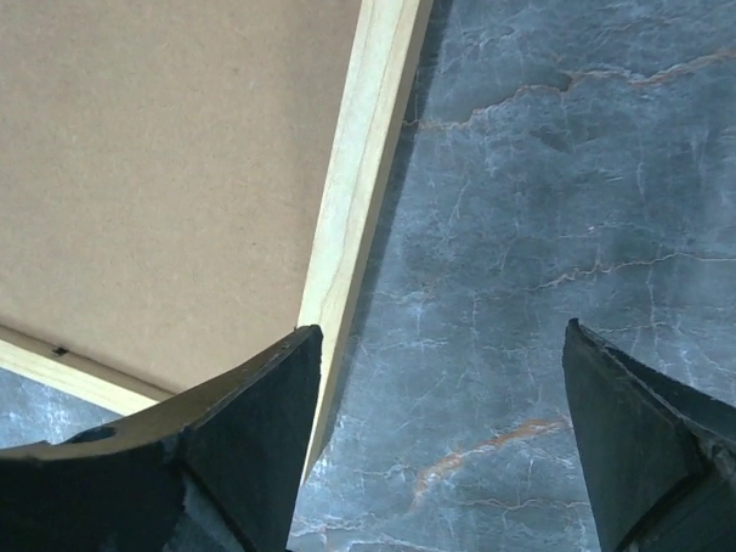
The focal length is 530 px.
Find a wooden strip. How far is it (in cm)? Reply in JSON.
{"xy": [379, 71], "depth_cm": 14.6}
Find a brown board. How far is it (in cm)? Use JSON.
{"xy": [136, 99], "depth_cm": 16.9}
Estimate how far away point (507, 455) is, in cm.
20.5
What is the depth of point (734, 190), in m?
0.151
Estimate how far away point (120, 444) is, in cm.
6.7
